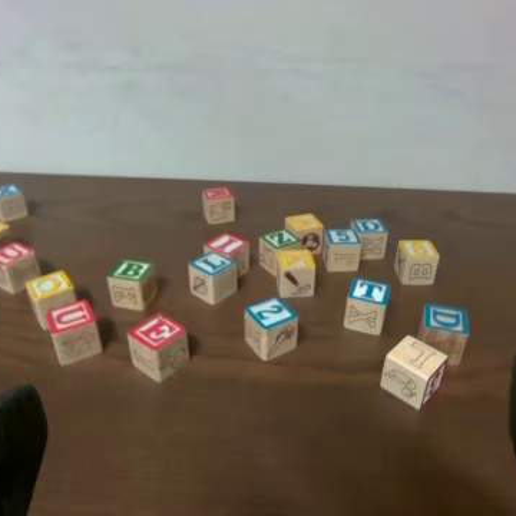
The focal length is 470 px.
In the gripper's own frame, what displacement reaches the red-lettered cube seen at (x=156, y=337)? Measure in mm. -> left 79 millimetres, down 109 millimetres, forward 191 millimetres
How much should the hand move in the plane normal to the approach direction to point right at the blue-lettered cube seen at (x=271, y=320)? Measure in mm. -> left 2 millimetres, down 107 millimetres
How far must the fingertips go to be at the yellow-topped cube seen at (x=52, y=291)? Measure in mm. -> 310 millimetres
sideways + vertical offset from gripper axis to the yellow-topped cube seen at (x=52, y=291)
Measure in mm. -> left 170 millimetres, down 101 millimetres
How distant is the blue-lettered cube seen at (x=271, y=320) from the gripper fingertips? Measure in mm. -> 236 millimetres
